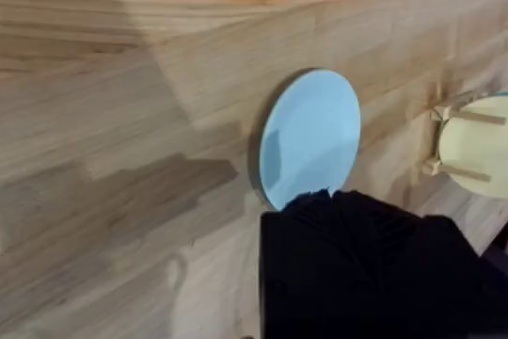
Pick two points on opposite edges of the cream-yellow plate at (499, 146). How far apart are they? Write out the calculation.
Physical size ≈ 11.3 cm
Edges: (497, 97), (497, 197)
Size in the image = 197 − 97 = 100 px
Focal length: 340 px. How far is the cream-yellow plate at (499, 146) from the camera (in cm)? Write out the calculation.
Depth = focal length × physical size / size in the image = 340 × 11.3 / 100 = 38.4 cm
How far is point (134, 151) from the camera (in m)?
0.184
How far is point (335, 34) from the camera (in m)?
0.259
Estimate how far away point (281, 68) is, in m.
0.234
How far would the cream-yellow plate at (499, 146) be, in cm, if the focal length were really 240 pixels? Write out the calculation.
Depth = focal length × physical size / size in the image = 240 × 11.3 / 100 = 27.1 cm
